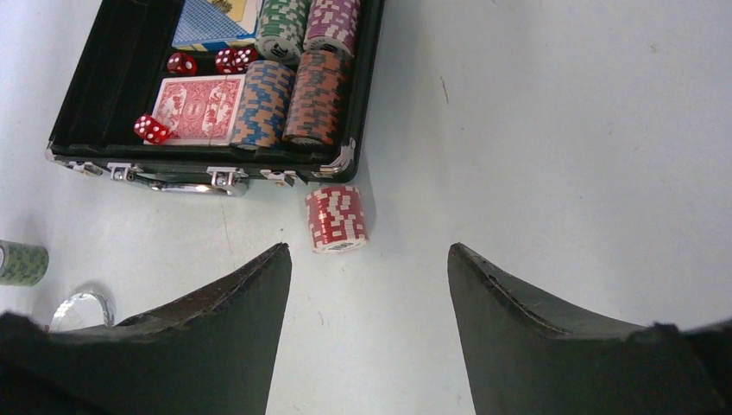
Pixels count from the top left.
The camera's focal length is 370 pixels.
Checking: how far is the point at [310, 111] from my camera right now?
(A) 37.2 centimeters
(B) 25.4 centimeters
(B)

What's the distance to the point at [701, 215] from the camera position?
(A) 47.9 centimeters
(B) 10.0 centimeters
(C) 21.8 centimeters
(C)

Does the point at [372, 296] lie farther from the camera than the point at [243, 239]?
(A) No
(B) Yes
(A)

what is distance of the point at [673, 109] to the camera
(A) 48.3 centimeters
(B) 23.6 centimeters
(B)

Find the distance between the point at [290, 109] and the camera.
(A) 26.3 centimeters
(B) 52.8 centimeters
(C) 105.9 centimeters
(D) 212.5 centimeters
(A)

